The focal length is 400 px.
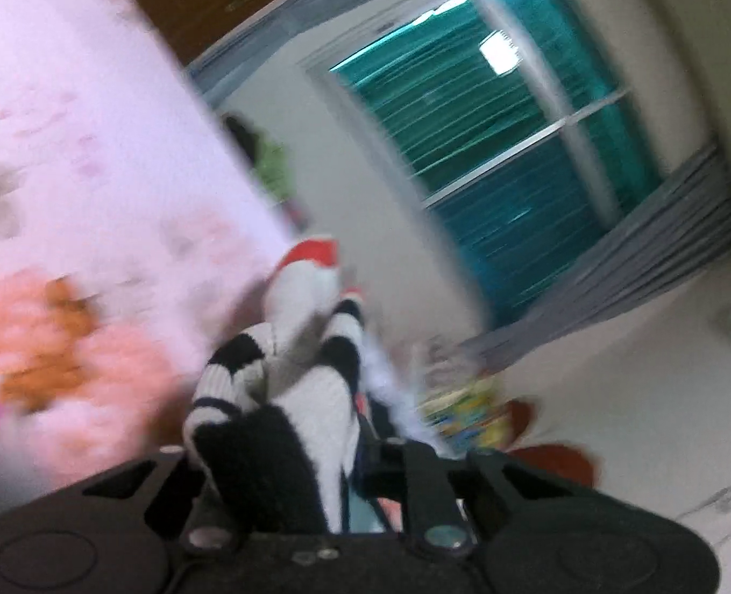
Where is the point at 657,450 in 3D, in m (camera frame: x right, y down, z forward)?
(1.262, 0.608, 1.257)

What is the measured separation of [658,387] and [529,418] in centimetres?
70.8

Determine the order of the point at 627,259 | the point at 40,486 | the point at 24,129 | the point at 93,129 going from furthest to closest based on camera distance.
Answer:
the point at 627,259 > the point at 93,129 > the point at 24,129 > the point at 40,486

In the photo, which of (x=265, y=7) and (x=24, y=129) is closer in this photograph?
(x=24, y=129)

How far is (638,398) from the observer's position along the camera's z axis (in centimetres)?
155.9

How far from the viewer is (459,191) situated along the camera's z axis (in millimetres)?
1841

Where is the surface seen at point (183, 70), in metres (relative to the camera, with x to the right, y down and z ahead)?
(-0.775, -1.027, 1.423)

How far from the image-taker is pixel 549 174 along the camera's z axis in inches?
70.98

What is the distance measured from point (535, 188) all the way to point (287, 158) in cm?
121.2

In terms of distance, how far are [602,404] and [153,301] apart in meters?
2.058

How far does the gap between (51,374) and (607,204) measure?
2.294m

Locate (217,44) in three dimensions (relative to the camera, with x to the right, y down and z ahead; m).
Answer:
(-0.619, -1.131, 1.408)

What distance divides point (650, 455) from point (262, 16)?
2.455 m

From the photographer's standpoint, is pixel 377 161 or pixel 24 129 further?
pixel 377 161

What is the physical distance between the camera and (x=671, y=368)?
60.55 inches

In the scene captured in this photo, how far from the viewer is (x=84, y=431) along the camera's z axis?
9.7 cm

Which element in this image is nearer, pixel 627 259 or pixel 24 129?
pixel 24 129

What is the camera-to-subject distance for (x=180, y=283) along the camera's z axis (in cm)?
19.7

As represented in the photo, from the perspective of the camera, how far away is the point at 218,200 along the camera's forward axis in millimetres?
299

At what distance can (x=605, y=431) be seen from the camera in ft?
5.043

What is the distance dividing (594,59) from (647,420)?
1794 mm

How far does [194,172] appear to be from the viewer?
283 mm

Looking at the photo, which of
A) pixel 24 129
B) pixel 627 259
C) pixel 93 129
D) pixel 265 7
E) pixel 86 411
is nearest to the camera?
pixel 86 411
